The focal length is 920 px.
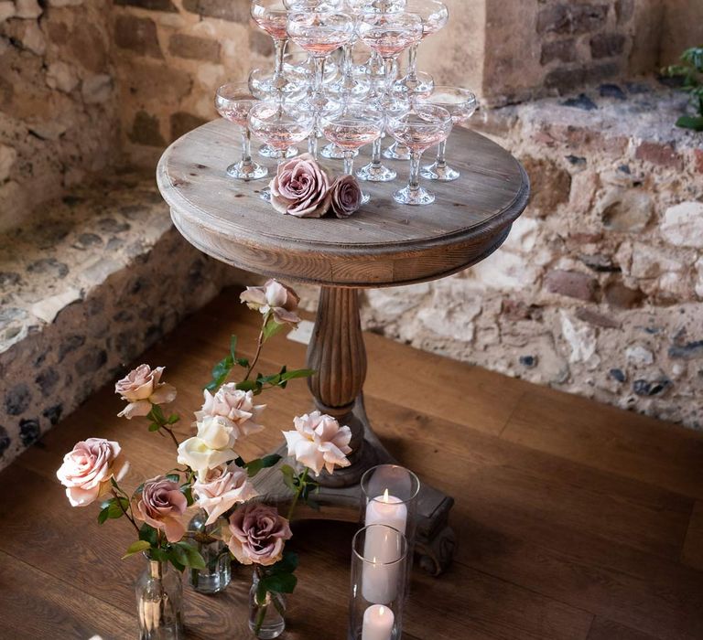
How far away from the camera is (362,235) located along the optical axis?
161cm

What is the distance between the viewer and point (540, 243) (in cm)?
256

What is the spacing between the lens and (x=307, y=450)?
160 cm

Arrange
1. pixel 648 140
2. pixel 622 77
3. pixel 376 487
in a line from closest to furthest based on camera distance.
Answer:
pixel 376 487 < pixel 648 140 < pixel 622 77

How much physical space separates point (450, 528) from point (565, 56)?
140cm

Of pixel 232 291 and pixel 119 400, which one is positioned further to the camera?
pixel 232 291

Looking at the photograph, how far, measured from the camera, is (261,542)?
1651 millimetres

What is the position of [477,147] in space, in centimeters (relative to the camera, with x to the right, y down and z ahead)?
(28, -38, 201)

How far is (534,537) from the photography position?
216 cm

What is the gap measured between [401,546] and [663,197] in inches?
48.6

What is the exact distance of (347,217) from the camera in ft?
5.49

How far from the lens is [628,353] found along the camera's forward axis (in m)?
2.57

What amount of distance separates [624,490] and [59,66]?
6.58 ft

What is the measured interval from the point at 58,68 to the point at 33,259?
615mm

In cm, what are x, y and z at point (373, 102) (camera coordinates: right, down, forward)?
(5, -45, 191)

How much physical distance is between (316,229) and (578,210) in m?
1.11

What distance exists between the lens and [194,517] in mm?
2020

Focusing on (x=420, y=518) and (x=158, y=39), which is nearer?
(x=420, y=518)

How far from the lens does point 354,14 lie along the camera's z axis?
2.14 metres

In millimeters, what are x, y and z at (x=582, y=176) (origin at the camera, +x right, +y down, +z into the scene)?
(617, -385, 2449)

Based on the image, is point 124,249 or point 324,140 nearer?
point 324,140

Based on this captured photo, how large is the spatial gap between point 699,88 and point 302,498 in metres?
1.55

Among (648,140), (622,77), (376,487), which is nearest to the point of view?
(376,487)
